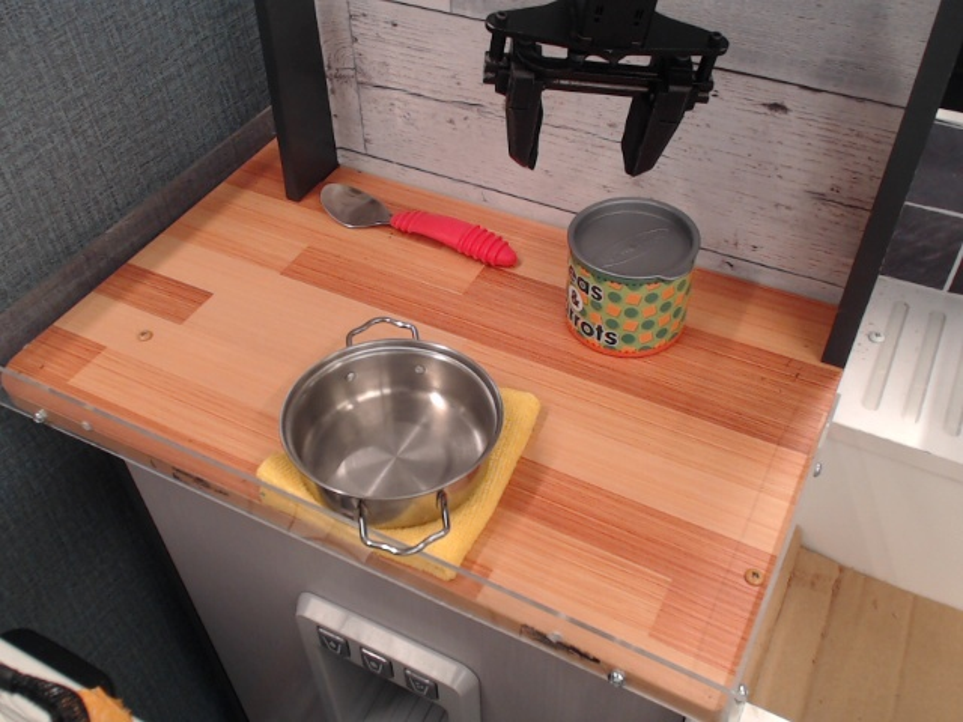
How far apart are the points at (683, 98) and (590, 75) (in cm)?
4.1
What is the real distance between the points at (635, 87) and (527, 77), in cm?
5.0
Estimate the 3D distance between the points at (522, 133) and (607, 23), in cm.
6.2
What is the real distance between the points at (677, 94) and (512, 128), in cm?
7.3
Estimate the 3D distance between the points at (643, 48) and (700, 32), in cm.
3.1
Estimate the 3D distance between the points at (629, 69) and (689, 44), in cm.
2.8
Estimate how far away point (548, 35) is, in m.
0.38
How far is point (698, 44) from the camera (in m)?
0.39
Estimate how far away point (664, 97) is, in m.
0.39
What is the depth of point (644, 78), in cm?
39.8
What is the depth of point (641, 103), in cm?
42.3
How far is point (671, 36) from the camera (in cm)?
38.8
